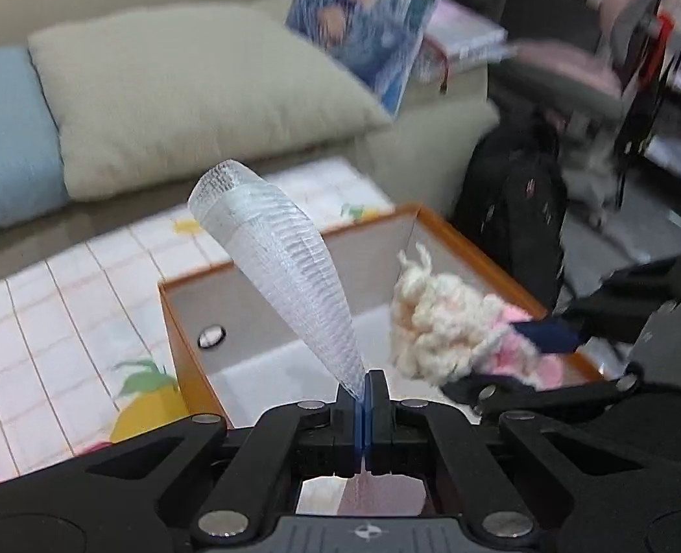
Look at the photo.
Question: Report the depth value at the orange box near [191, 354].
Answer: 0.245m

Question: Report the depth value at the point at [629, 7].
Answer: 0.959m

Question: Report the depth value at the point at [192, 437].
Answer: 0.088m

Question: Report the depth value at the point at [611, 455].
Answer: 0.073m

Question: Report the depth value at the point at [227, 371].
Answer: 0.364m

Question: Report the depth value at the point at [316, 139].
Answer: 0.604m

